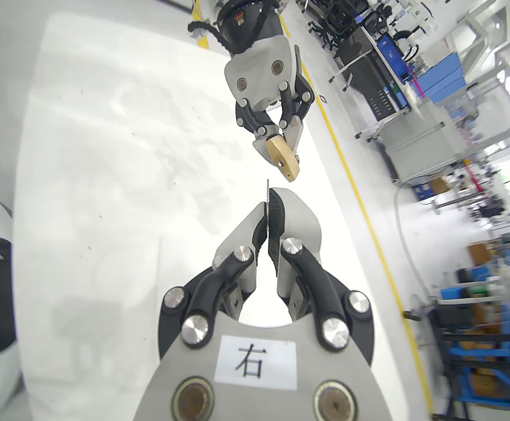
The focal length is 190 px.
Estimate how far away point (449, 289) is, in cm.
222.6
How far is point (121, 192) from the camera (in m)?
0.264
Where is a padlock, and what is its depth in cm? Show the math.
Pixel: (284, 152)
Endpoints: (268, 139), (296, 177)
Span in the image = √((296 - 268)² + (177 - 139)²) = 47 px
True span ≈ 4.8 cm
Depth = focal length × true span / span in the image = 190 × 4.8 / 47 = 19.4 cm
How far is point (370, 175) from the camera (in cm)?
244.0
